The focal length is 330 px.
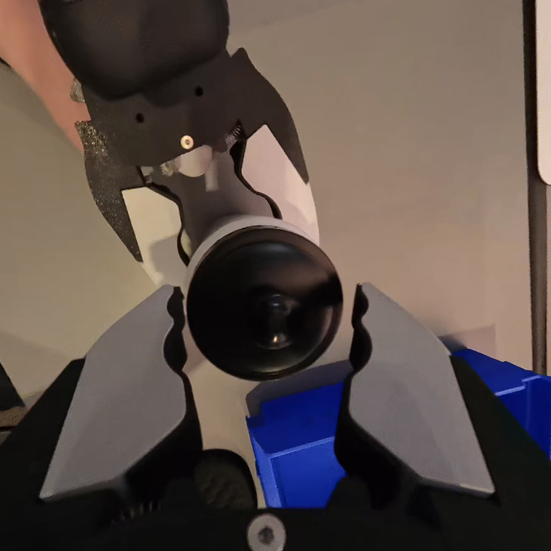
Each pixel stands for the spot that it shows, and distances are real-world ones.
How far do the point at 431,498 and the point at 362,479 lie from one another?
1.6 cm

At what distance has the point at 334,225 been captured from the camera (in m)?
0.349

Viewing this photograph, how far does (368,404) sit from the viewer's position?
0.245ft

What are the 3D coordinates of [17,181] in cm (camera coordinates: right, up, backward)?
(-22.2, 7.9, -29.4)

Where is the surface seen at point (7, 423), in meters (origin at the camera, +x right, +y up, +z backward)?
(-0.835, -0.466, -0.990)

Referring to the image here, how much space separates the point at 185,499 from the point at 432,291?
383mm

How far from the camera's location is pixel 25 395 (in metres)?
0.326

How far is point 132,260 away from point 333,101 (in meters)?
0.242

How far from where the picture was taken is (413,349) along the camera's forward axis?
0.303ft

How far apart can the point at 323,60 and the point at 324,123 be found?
51 millimetres

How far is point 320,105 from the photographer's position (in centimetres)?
32.5

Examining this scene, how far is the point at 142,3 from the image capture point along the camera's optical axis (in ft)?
0.275

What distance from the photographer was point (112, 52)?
0.087 meters

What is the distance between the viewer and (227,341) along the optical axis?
0.433 feet

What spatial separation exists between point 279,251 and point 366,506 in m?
0.090

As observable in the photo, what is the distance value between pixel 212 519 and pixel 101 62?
0.104m

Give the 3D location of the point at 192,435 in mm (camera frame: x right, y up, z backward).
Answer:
(-18, -36, -70)

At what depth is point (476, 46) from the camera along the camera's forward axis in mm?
340
